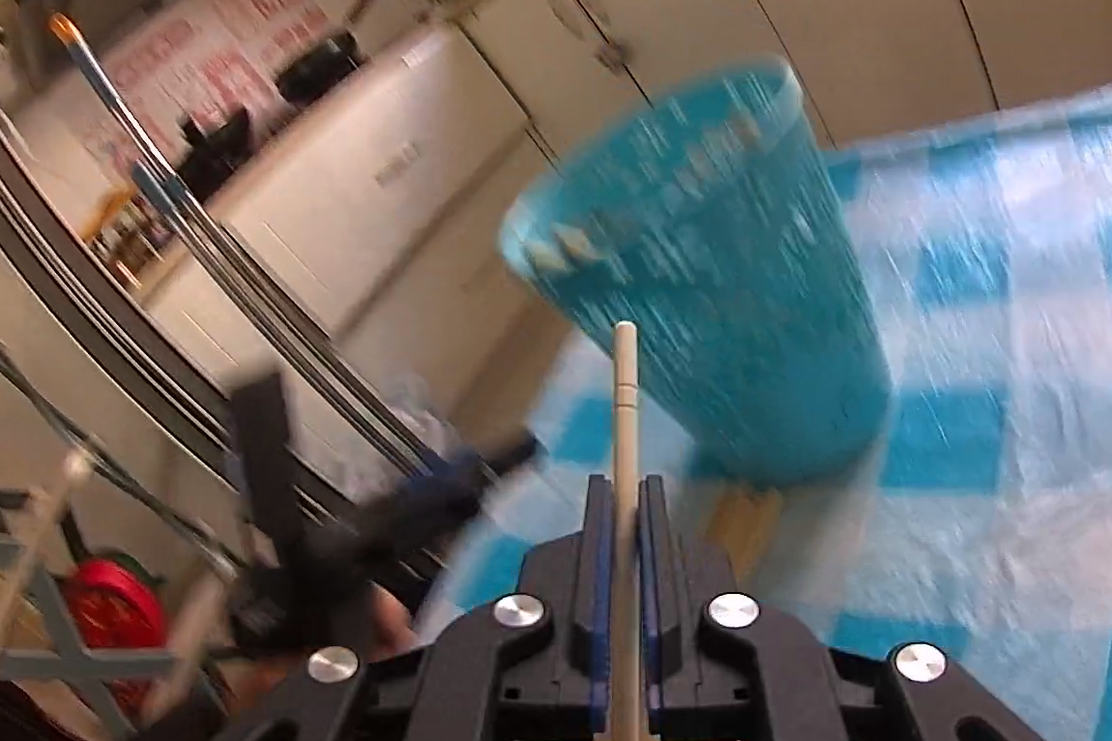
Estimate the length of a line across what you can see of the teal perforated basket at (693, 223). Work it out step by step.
True size: about 18.4 cm
Edge pixels: (633, 115), (756, 483)
Apparent size = sqrt((756 - 633)^2 + (483 - 115)^2) = 388 px
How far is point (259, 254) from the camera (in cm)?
97.1
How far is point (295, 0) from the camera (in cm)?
147.8
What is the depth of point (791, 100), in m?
0.178
